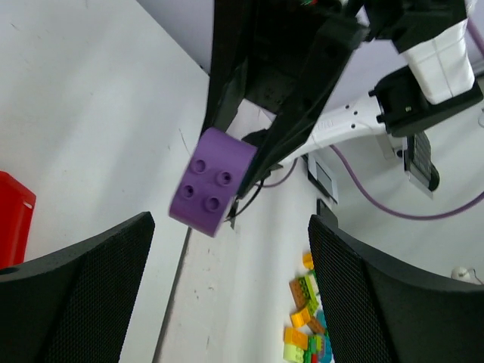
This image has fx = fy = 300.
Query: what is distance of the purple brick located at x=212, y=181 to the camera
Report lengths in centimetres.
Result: Roughly 16.5 centimetres.
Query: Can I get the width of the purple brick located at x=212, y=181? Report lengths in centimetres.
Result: That'd be about 3.1 centimetres.
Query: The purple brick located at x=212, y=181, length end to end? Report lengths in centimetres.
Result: It comes to about 5.7 centimetres.
